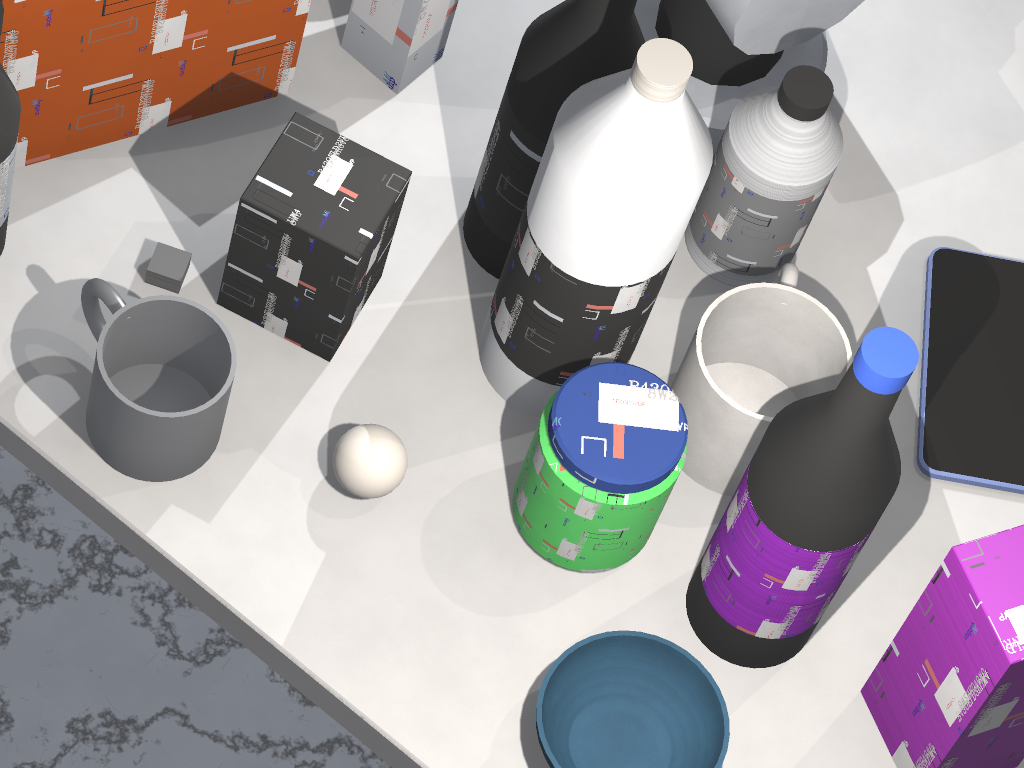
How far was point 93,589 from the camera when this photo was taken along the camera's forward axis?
2.734 meters

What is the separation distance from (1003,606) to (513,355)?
344 millimetres

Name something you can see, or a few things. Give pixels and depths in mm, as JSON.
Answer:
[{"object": "jar", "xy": [600, 467], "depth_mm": 2012}, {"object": "ball", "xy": [370, 461], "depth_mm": 2068}]

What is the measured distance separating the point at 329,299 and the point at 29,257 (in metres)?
0.187

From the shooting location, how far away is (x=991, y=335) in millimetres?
2225

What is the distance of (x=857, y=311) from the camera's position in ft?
7.302

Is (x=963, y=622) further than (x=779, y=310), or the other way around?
(x=779, y=310)

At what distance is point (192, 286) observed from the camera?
7.053ft

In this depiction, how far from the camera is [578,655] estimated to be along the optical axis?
204.3 cm

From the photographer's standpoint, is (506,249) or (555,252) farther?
(506,249)

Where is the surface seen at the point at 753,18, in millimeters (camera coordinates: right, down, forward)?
(141, -213, 2132)

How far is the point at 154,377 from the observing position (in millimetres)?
2111

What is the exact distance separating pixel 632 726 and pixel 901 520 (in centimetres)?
22.2

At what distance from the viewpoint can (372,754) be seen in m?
2.710

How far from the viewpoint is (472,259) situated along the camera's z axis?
2.194 m

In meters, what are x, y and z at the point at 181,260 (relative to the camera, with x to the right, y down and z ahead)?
(-0.193, -0.072, 2.140)

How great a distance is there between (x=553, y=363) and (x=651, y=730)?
217 millimetres
